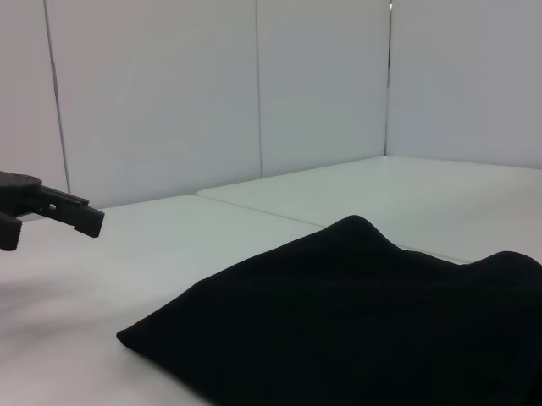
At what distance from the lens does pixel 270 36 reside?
3.264 feet

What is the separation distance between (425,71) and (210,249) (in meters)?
0.782

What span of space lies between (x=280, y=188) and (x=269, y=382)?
2.090ft

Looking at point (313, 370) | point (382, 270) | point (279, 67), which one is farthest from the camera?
point (279, 67)

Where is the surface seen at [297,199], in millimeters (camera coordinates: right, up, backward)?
(36, 9, -853)

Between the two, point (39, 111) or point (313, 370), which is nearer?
point (313, 370)

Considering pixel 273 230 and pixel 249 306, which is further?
pixel 273 230

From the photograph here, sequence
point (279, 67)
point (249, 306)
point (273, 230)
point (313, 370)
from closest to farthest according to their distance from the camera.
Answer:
point (313, 370) < point (249, 306) < point (273, 230) < point (279, 67)

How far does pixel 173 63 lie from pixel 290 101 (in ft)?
0.913

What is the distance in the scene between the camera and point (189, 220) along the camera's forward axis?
0.736m

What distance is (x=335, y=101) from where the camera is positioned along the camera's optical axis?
3.757 feet

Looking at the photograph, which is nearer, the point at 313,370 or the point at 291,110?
the point at 313,370

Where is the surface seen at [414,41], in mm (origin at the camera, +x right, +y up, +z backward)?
(313, 368, -1169)

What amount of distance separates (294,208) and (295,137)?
33.5cm

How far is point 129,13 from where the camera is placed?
31.91 inches

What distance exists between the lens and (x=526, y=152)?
1.036m

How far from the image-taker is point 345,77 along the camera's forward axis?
3.765 feet

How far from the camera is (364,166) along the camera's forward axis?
115.5 cm

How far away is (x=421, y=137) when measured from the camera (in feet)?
3.954

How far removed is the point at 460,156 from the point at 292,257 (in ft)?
2.444

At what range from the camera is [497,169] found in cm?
105.0

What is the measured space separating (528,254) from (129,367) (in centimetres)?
42.2

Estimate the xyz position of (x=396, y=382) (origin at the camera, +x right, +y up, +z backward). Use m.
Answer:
(0.075, -0.111, -0.320)
